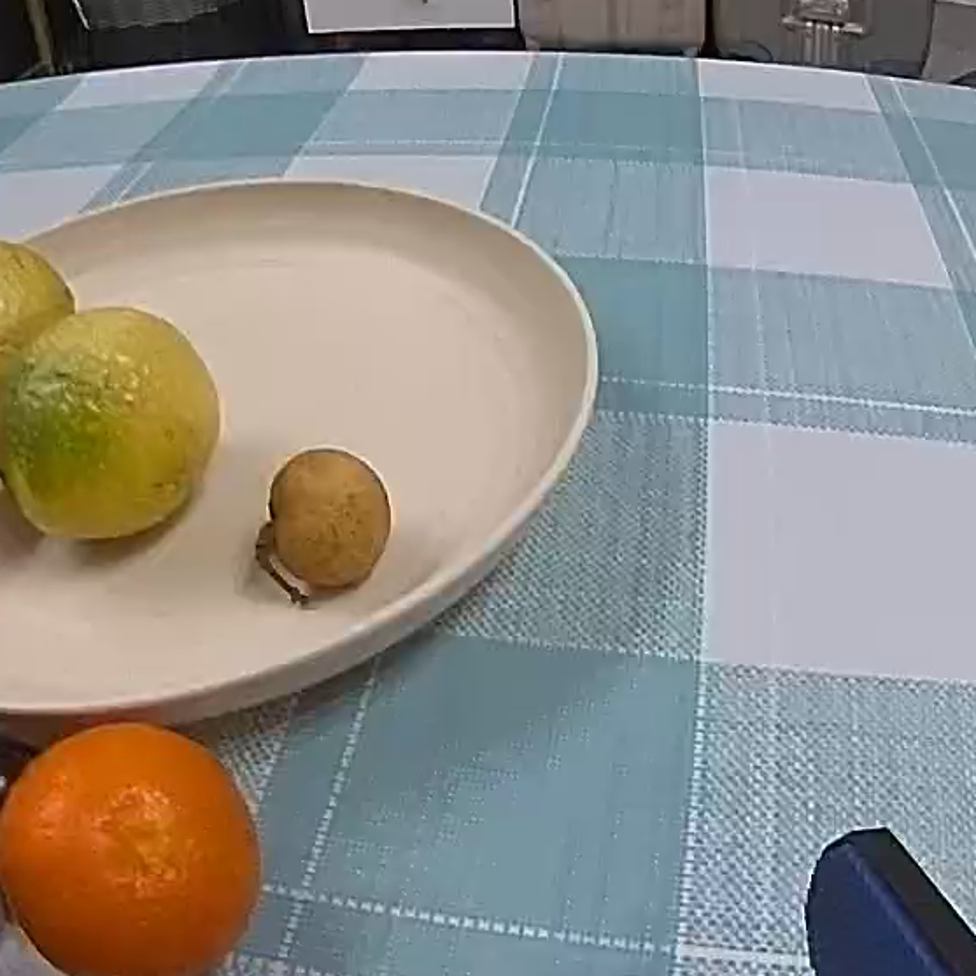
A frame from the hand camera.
Guess how far the orange at [125, 838] is from the lens. Measure in centimetres. Answer in JSON.
=> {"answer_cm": 15.1}
Guess how far the plate at [388, 325] is from the lens. Measure in centimetres. Answer in JSON.
=> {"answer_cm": 29.6}
Guess how far the small brown fruit at [330, 514] is from the lens. Measure in centimetres. Answer in JSON.
=> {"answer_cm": 21.7}
width of the small brown fruit at [330, 514] (centimetres)? Answer in JSON.
=> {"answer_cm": 2.4}
